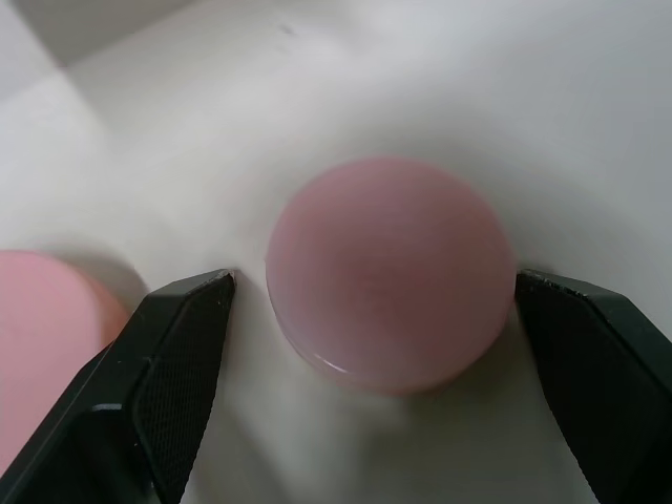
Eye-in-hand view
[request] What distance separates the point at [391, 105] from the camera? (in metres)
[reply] Around 0.119 m.
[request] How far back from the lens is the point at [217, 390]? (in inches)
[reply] Around 3.6 in.
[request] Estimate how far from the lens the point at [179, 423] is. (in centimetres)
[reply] Around 6.7 cm.
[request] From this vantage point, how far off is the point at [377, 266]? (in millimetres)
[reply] Around 80 mm.
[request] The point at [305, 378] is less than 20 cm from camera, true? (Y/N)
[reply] Y.
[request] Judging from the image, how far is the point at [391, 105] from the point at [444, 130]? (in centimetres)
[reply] Around 1.7 cm.
